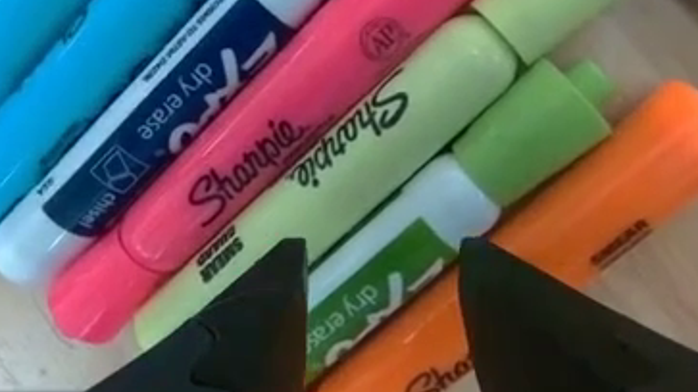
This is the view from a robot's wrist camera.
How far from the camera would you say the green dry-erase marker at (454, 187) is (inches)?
4.5 in.
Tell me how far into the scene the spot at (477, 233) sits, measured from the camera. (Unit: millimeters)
115 mm.
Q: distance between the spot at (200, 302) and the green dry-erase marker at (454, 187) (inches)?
2.2 in.
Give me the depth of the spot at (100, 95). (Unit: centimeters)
12.7 cm.
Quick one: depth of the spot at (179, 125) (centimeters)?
12.4 cm.
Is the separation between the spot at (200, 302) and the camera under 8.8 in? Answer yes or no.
Yes.
